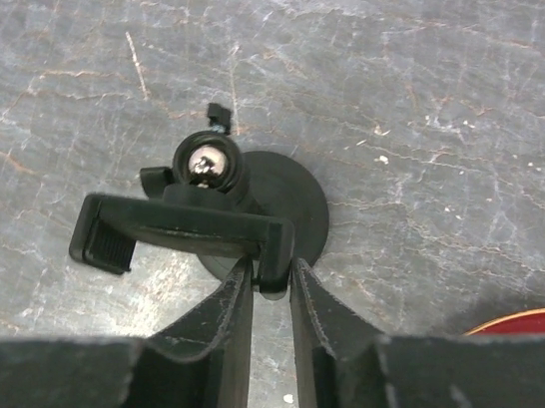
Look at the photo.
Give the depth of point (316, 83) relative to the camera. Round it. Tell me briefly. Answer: 33cm, roughly.
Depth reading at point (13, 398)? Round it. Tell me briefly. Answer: 3cm, roughly.
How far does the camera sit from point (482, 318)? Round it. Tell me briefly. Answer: Estimated at 29cm.
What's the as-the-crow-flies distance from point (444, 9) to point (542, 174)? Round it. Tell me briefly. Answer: Looks like 16cm.
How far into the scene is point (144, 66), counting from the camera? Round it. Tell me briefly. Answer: It's roughly 35cm from the lens.
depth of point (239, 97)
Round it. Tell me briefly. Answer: Looks like 34cm.
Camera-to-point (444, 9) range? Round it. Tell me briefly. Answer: Point (444, 9) sits about 34cm away.
